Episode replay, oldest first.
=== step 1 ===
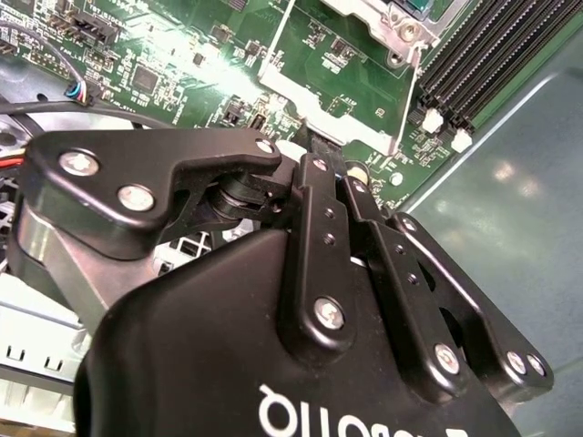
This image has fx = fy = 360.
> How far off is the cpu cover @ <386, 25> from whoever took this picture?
16.0 cm
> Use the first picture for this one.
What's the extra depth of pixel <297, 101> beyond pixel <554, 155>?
3.2 cm
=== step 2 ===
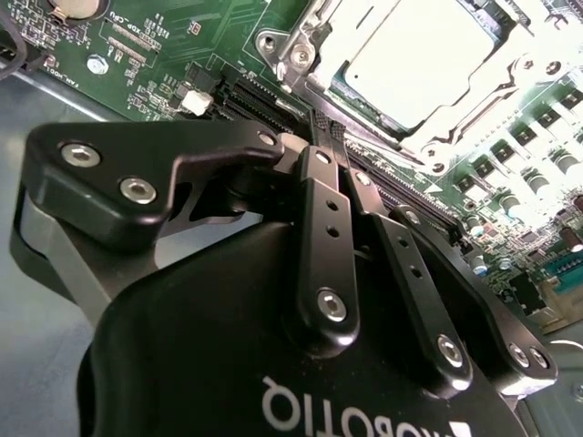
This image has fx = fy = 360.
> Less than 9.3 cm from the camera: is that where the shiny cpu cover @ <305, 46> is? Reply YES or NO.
NO
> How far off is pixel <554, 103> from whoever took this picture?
14.7 cm
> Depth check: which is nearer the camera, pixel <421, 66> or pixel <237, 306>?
Pixel <237, 306>
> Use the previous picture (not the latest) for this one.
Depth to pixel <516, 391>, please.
8.6 cm
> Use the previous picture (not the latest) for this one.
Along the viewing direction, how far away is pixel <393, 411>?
6.6 cm
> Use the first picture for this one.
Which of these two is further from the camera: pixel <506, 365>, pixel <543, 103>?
Pixel <543, 103>
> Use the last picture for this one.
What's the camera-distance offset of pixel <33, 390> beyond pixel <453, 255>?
10.5 cm
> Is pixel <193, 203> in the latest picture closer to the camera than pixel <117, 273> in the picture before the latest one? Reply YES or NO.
NO
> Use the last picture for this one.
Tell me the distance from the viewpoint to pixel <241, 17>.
13.1 cm
